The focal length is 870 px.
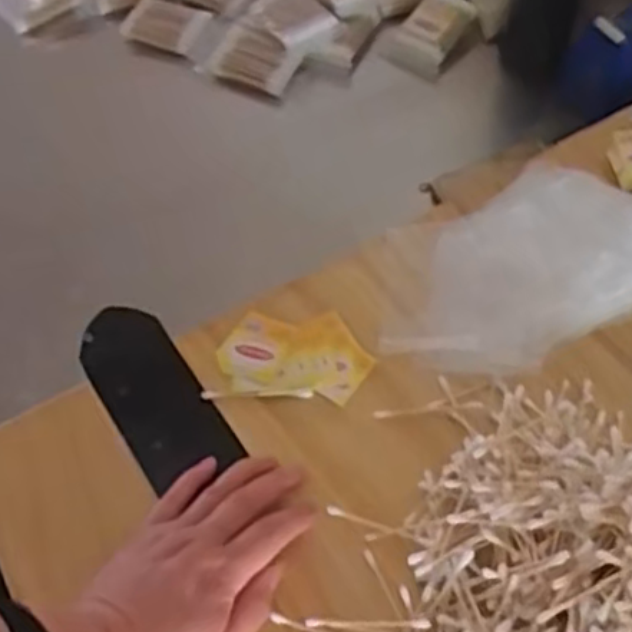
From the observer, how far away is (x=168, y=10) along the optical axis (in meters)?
0.852

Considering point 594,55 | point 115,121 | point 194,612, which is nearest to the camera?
point 194,612

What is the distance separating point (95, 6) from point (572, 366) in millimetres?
604

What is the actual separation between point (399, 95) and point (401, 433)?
0.365 meters

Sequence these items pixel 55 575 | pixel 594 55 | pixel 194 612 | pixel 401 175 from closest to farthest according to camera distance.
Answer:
pixel 194 612
pixel 55 575
pixel 594 55
pixel 401 175

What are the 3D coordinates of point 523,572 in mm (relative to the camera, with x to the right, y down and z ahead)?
(111, 137, 466)

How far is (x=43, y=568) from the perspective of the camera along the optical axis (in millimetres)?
584

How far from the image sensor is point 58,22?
86.9 cm

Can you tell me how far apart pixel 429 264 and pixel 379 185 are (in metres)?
0.242

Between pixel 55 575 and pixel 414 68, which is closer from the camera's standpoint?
pixel 55 575

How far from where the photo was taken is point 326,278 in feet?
2.052

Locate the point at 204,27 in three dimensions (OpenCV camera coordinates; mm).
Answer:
(-109, -281, 842)

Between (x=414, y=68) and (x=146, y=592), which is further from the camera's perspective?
(x=414, y=68)

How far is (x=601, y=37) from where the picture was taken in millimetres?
720

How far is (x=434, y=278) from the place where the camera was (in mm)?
600

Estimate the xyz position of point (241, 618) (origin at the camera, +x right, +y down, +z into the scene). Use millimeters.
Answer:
(-41, 167, 490)

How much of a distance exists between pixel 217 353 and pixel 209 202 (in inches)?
14.80

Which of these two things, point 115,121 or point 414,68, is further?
point 115,121

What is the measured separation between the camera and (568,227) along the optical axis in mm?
603

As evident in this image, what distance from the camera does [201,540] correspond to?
49.4 cm

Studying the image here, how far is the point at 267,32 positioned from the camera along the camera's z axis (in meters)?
0.817

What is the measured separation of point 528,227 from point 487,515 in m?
0.224
